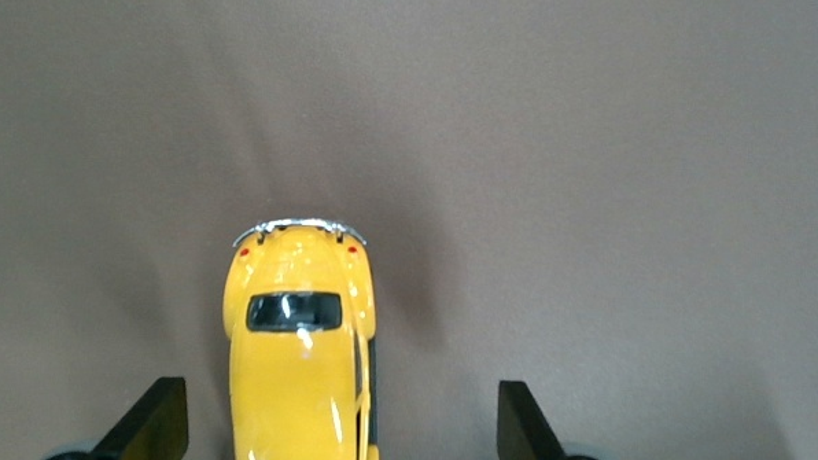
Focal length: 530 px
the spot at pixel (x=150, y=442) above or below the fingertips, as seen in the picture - Below.
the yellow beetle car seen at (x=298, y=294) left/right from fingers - 1.2 cm to the left.
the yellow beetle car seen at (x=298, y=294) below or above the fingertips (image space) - Above.
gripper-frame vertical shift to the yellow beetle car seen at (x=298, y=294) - 3.6 cm up.
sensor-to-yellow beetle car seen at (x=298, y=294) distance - 14.4 cm.
